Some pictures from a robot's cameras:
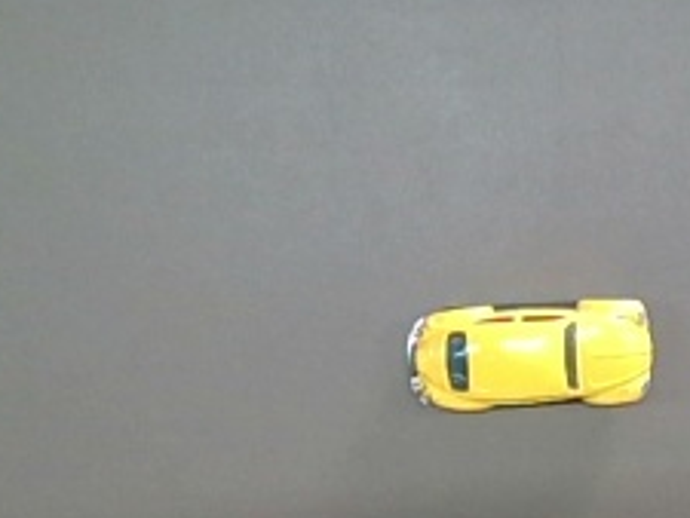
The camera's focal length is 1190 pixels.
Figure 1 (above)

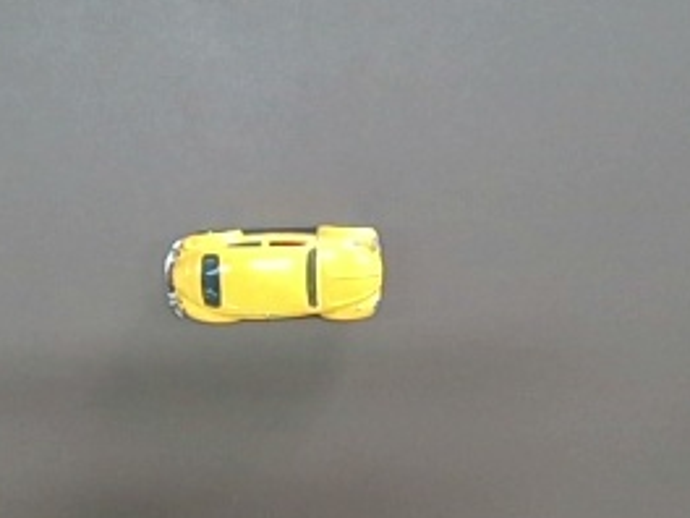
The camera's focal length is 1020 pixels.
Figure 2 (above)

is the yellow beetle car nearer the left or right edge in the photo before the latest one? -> Right
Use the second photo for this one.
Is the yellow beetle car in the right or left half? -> Left
